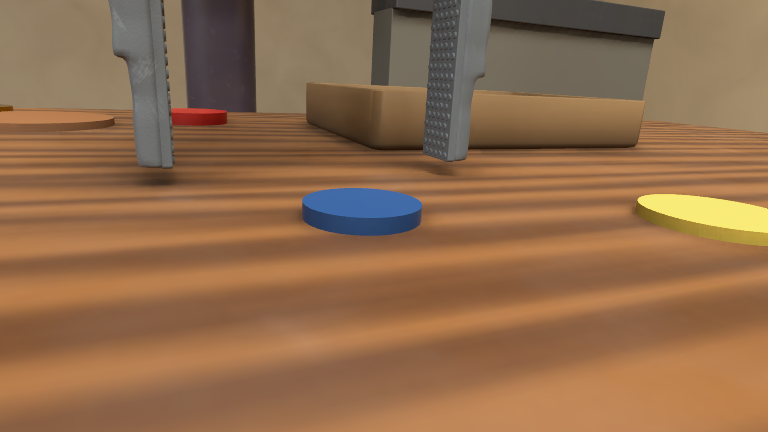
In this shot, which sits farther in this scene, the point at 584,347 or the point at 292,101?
the point at 292,101

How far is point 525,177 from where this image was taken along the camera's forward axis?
22.5 centimetres

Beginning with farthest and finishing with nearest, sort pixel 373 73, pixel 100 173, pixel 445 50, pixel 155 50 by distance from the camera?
pixel 373 73 > pixel 445 50 > pixel 100 173 > pixel 155 50

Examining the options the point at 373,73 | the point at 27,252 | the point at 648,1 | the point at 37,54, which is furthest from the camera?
the point at 37,54

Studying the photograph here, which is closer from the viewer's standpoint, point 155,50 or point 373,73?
point 155,50

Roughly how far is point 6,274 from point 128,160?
13.2 cm

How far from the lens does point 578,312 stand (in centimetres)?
9.2

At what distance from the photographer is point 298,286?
97mm

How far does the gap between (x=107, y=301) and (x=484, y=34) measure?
17.4cm

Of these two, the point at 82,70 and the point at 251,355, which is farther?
the point at 82,70

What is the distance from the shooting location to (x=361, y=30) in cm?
383.3

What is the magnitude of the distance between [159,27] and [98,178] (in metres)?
0.062

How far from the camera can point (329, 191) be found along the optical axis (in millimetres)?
156

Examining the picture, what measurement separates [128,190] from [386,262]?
10.4cm

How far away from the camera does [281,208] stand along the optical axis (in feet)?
0.498

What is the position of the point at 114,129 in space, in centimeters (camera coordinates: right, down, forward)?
(-17.7, -5.7, 31.7)

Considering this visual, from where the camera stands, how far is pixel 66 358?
69 millimetres

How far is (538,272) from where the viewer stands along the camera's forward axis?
11.0 centimetres

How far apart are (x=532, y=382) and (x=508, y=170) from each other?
18.3cm

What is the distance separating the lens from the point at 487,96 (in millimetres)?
300

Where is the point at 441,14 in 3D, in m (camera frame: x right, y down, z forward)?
(0.025, -0.087, 0.208)

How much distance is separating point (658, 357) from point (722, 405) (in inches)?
0.47

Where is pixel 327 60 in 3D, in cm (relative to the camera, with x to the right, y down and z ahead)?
(-44.4, -122.3, 379.2)
